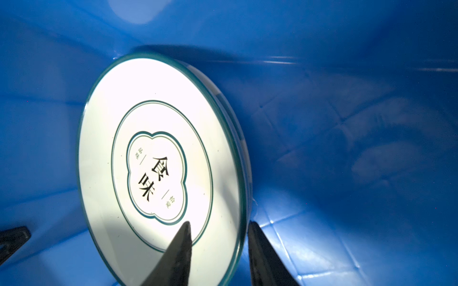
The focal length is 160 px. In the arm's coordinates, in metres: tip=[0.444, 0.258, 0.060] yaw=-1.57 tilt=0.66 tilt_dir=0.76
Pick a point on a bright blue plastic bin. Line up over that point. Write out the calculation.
Bright blue plastic bin: pixel (334, 76)
Going straight down, the gripper lands at: (229, 219)
Gap right in the image ≈ 0.060 m
Gap up in the image ≈ 0.085 m
Image right, in the arm's axes = (cos(yaw), sin(yaw)) = (cos(-1.57), sin(-1.57)) = (0.001, -1.000)
Image up, in the arm's axes = (-sin(yaw), cos(yaw)) = (1.000, 0.001)
Move = gap right · image right + gap up · image up = 0.060 · (0.001, -1.000) + 0.085 · (1.000, 0.001) = (0.085, -0.060) m
Target = tip + move = (0.444, 0.258) + (0.085, -0.060) = (0.529, 0.198) m
Length of the move = √(0.085² + (-0.060)²) = 0.104 m
Already lined up (within 0.02 m)? 0.104 ≥ 0.02, so no
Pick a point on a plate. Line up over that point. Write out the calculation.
Plate: pixel (164, 171)
Going straight down, the gripper lands at: (229, 219)
Gap right in the image ≈ -0.065 m
Gap up in the image ≈ 0.024 m
Image right, in the arm's axes = (cos(yaw), sin(yaw)) = (cos(-1.57), sin(-1.57)) = (0.001, -1.000)
Image up, in the arm's axes = (-sin(yaw), cos(yaw)) = (1.000, 0.001)
Move = gap right · image right + gap up · image up = -0.065 · (0.001, -1.000) + 0.024 · (1.000, 0.001) = (0.024, 0.065) m
Target = tip + move = (0.444, 0.258) + (0.024, 0.065) = (0.468, 0.323) m
Length of the move = √(0.024² + 0.065²) = 0.069 m
Already lined up (within 0.02 m)? 0.069 ≥ 0.02, so no
